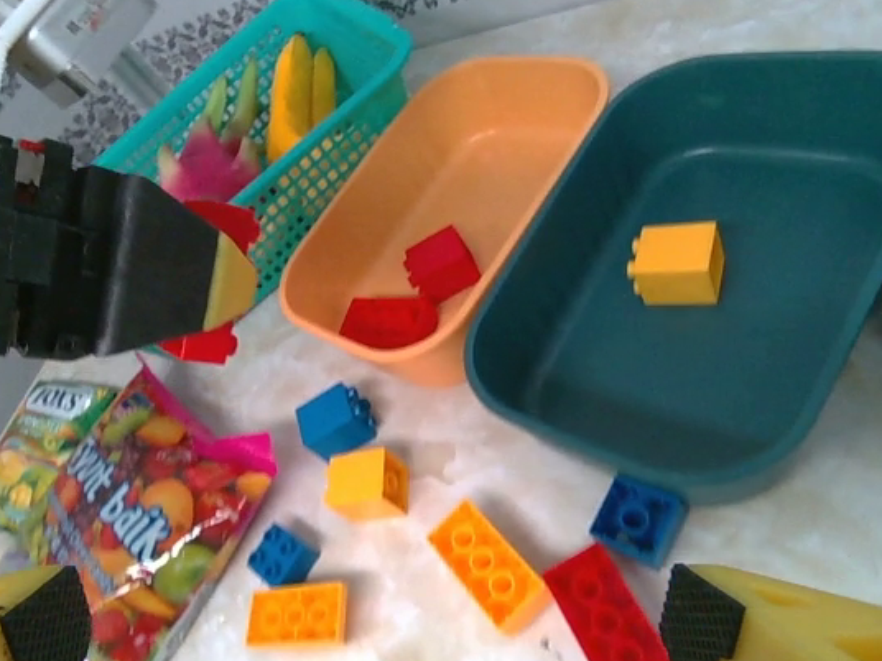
Which way would you flick the yellow lego near [510, 592], right or left from the camera's view, to shrink its gap to the orange-yellow brick near [295, 617]?
left
Would nudging the orange-yellow brick near [295, 617] leftward in the camera's view give it more room from the blue brick near [639, 520]?
yes
Which vertical rule-of-thirds line is the blue brick near [639, 520] farther from: right or left?
left
